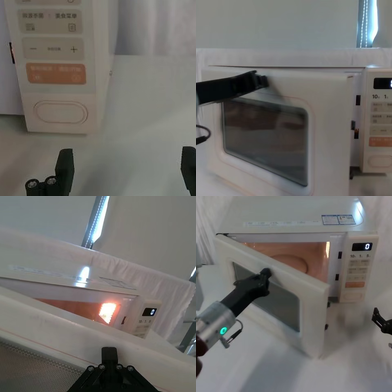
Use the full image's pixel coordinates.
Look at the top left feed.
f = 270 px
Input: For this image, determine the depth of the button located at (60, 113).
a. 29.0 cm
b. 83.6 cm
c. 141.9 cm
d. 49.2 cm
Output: a
